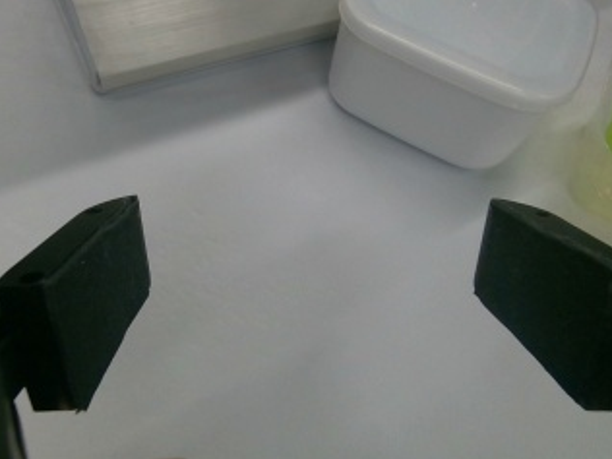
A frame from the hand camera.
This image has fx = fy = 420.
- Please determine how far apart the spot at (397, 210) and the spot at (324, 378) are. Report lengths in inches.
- 4.0 inches
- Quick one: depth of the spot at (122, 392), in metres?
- 0.164 metres
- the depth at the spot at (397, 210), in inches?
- 9.2 inches
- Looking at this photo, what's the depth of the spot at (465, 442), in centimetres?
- 17.7 centimetres
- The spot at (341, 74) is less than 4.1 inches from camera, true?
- no
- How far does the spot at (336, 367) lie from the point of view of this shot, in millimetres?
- 184 millimetres
